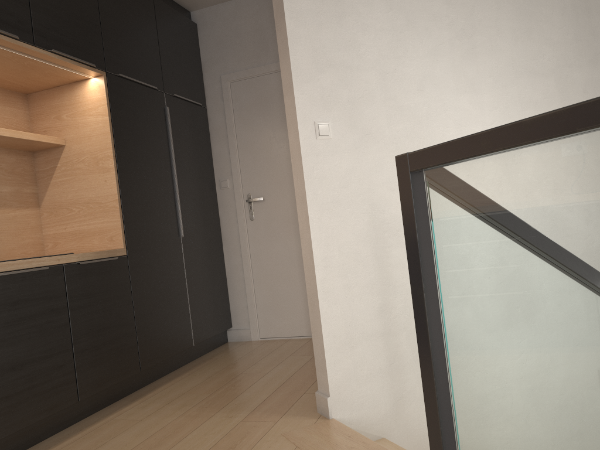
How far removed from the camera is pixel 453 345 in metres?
1.27

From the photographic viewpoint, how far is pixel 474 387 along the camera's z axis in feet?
3.99

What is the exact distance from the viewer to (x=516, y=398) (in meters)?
1.11

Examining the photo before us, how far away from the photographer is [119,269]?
9.79ft

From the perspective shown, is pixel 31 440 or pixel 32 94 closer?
pixel 31 440

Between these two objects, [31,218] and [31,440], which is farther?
[31,218]

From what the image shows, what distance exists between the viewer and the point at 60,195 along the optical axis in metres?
3.19

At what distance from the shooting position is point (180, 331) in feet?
11.5

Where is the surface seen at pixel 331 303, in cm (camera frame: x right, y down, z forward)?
(14, 35, 230)

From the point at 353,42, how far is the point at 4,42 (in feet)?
5.37

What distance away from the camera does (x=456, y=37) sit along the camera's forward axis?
2.71 metres

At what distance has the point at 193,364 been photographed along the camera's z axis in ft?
11.8

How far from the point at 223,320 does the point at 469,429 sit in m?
3.01

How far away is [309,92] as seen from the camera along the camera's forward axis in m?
2.31

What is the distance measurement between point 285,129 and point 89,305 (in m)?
1.98

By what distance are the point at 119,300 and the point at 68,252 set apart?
52cm

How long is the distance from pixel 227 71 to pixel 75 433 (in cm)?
281

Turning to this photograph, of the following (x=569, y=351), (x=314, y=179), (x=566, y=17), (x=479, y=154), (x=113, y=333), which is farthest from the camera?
(x=566, y=17)

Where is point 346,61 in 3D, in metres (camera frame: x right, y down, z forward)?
(0.22, -0.76, 2.41)

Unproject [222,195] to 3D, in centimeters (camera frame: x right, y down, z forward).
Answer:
(-63, -24, 419)

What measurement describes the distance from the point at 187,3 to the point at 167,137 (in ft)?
4.00

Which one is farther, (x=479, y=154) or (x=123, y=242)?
(x=123, y=242)

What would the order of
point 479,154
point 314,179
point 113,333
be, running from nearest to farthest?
point 479,154
point 314,179
point 113,333
